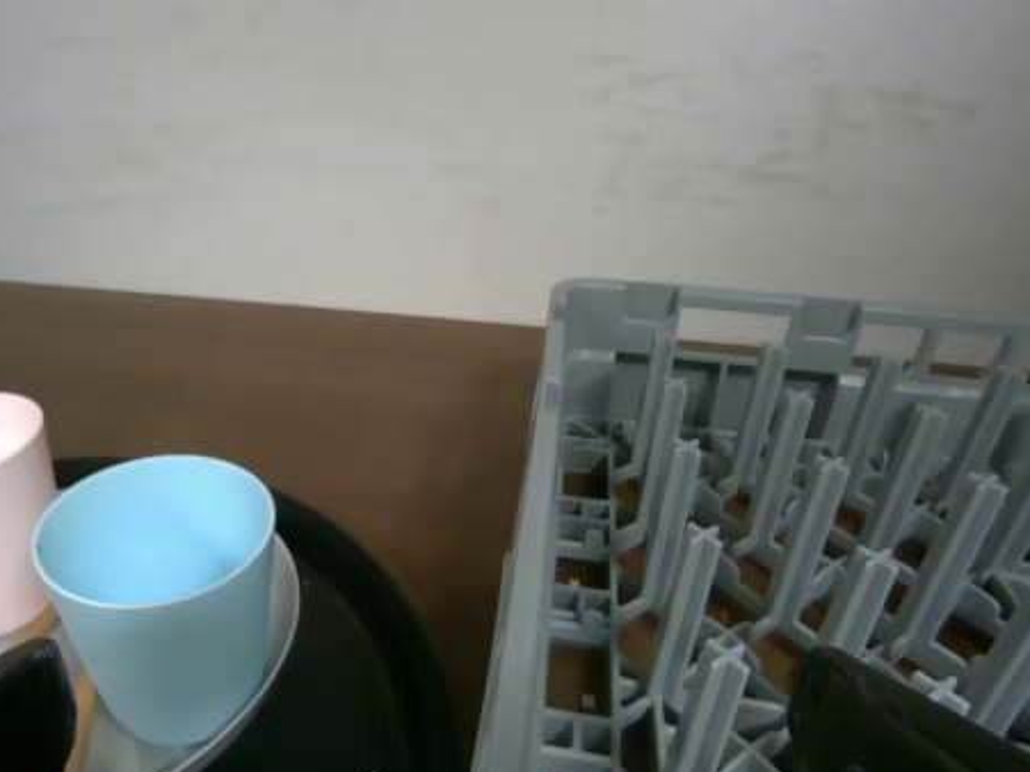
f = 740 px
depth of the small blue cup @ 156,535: 27.8 cm.
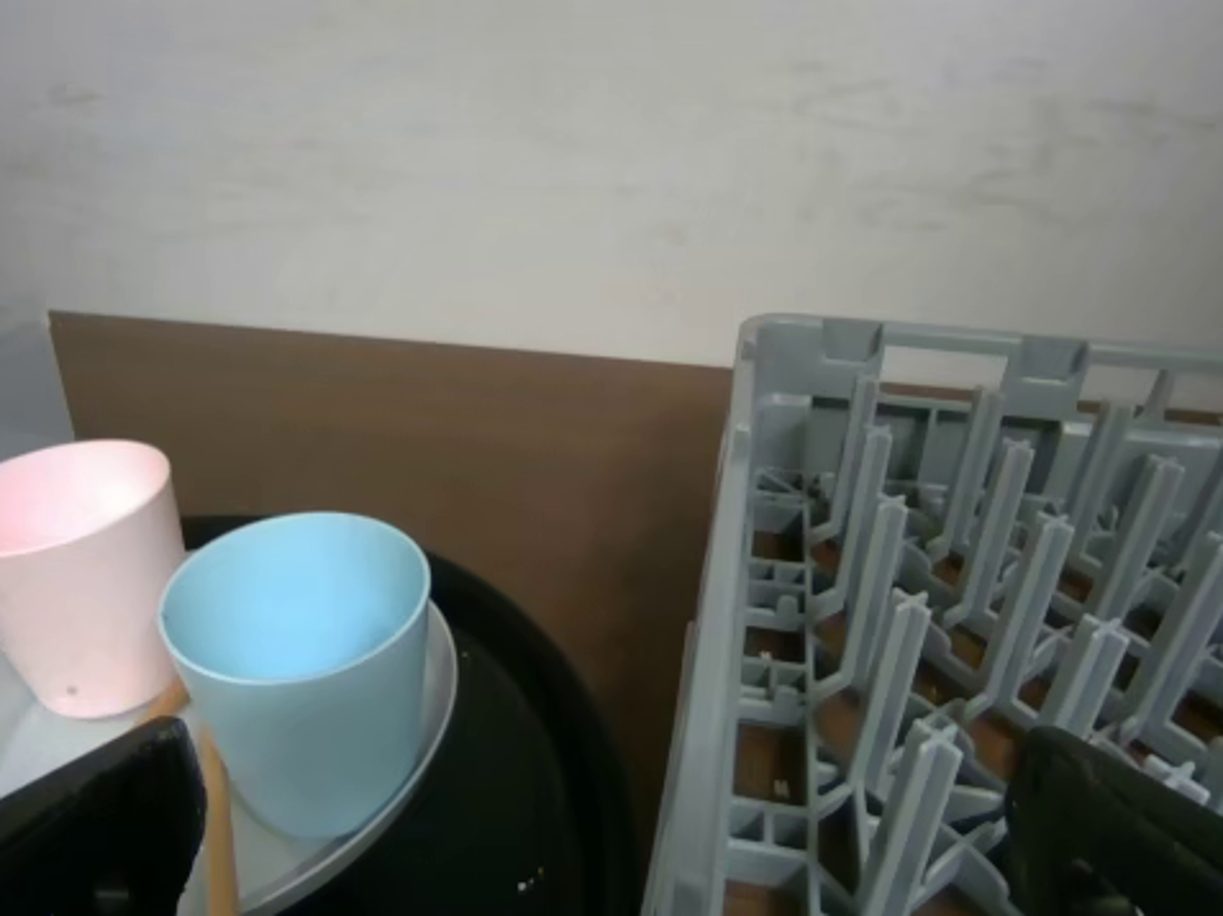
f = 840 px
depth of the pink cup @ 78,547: 26.3 cm.
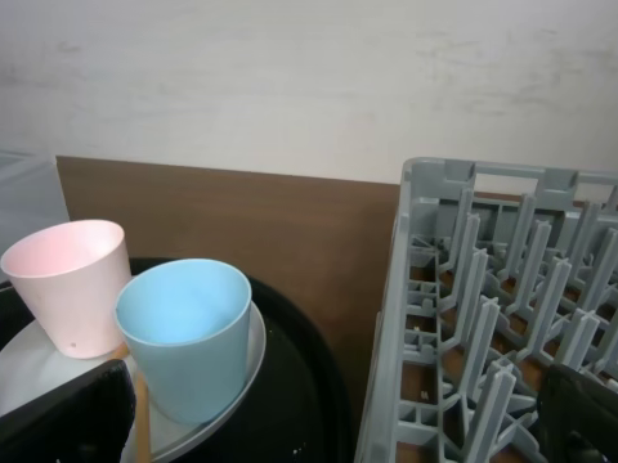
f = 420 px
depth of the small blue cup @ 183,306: 27.9 cm.
